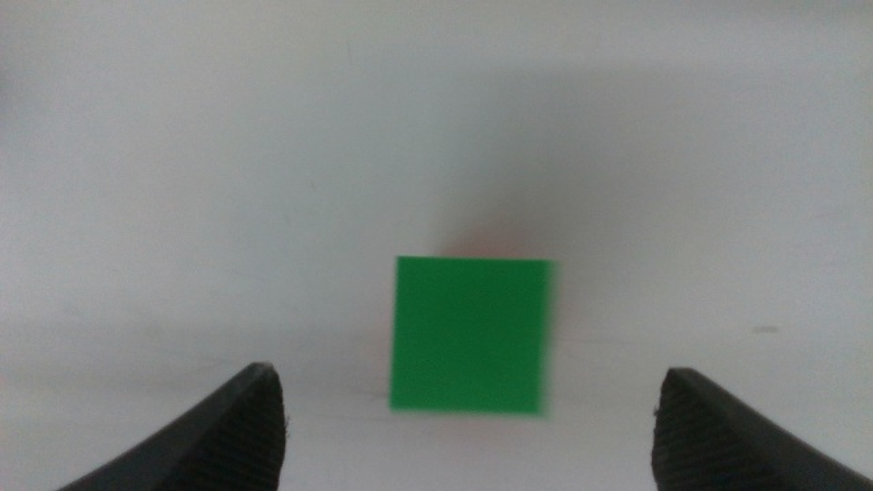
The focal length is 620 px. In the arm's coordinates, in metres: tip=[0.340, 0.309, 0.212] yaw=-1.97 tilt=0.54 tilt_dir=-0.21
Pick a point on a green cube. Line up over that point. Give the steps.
Green cube: at (471, 308)
Where the gripper would land: (487, 385)
Offset right in the picture ≈ -0.005 m
Offset up in the picture ≈ 0.025 m
Picture right, in the arm's axes = (cos(yaw), sin(yaw)) = (cos(-1.97), sin(-1.97)) = (-0.389, -0.921)
Picture up, in the arm's axes = (-sin(yaw), cos(yaw)) = (0.921, -0.389)
Move = offset right * picture right + offset up * picture up = -0.005 * (-0.389, -0.921) + 0.025 * (0.921, -0.389) = (0.025, -0.005) m
Target = tip + move = (0.340, 0.309) + (0.025, -0.005) = (0.365, 0.304) m
Length of the move = sqrt(0.025^2 + (-0.005)^2) = 0.025 m
Lined up before the move (within 0.02 m)? 0.025 >= 0.02, so no
